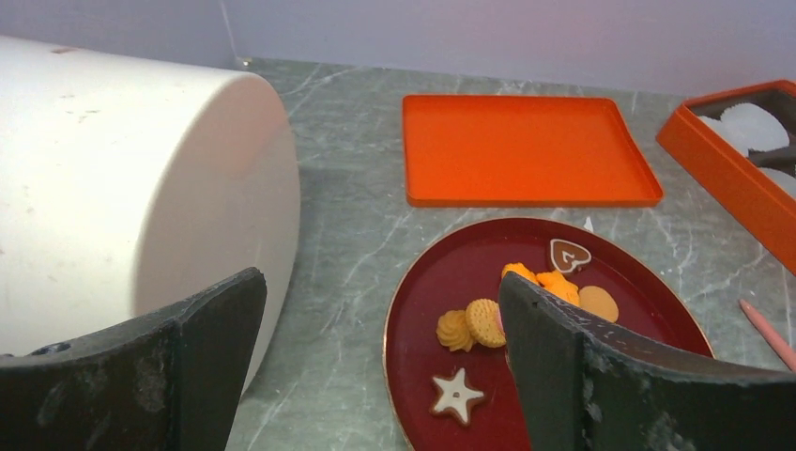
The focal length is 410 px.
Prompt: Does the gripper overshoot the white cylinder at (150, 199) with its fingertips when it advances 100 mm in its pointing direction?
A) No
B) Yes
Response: B)

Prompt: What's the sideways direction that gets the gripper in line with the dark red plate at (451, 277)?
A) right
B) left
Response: A)

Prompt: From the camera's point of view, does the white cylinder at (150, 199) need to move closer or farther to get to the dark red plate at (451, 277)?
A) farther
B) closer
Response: A)

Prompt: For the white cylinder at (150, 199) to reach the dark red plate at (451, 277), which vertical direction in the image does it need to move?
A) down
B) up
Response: A)

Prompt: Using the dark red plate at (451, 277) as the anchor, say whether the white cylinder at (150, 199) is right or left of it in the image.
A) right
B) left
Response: B)

